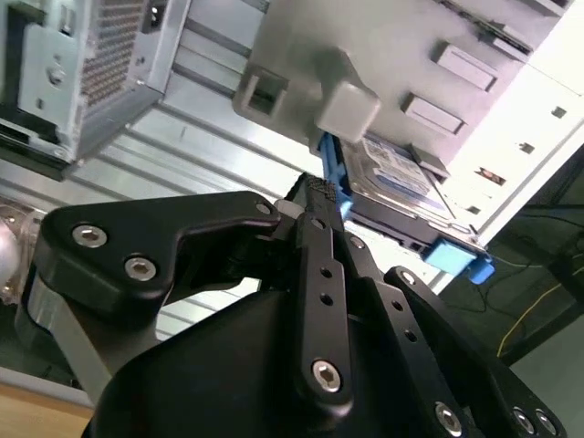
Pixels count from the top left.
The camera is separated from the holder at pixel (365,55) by 31.0 cm.
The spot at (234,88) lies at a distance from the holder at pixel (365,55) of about 12.1 cm.
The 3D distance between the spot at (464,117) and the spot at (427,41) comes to 7.8 cm.
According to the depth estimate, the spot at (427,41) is 30.1 cm from the camera.
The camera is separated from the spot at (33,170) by 19.4 cm.
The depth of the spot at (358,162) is 25.4 cm.
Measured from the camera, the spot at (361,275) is 10.7 cm away.
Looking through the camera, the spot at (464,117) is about 33.2 cm away.
